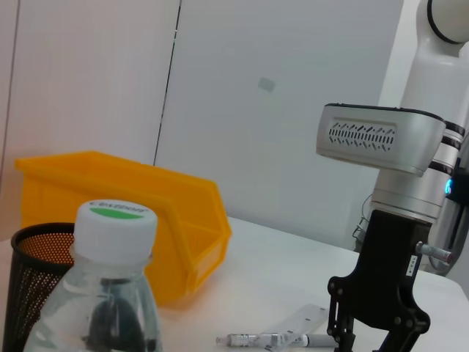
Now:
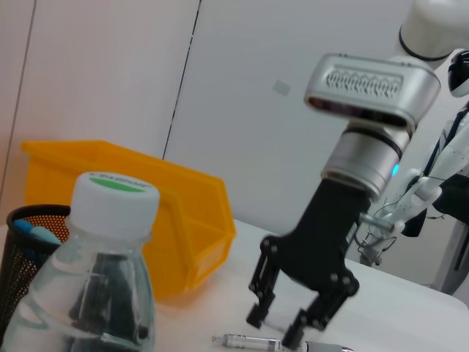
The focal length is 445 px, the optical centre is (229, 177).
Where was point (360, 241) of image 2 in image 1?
[355, 226]
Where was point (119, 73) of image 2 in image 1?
[106, 82]
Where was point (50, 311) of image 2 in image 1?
[63, 335]
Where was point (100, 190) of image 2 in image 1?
[101, 220]
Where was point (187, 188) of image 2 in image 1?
[181, 193]
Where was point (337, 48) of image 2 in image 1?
[319, 42]
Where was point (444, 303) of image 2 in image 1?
[437, 286]
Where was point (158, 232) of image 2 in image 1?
[156, 240]
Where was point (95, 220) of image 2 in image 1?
[99, 248]
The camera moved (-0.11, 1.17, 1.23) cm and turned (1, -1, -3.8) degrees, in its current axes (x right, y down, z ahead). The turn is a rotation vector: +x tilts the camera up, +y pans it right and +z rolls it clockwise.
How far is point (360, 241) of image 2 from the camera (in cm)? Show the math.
Same point in image 1: (355, 226)
Lens distortion: small
With the camera's turn undone = (355, 226) rotated by (-1, 1, 3.8) degrees = (360, 243)
Parallax in y = 243 - 241 = 2 px, too small to triangulate
Depth by eye ~ 202.6 cm
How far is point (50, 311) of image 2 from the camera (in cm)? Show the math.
Same point in image 1: (63, 335)
Lens distortion: small
With the camera's turn undone = (63, 335) rotated by (-1, 1, 3.8) degrees = (60, 332)
Parallax in y = 332 - 311 = 21 px
Pixels from centre = 332 - 177 = 155 px
Depth = (focal length * move down - pixels from centre * move ahead) / parallax = (445 * 1.17 - 155 * 1.23) / 21 = (520.65 - 190.65) / 21 = 330 / 21 = 15.7 cm
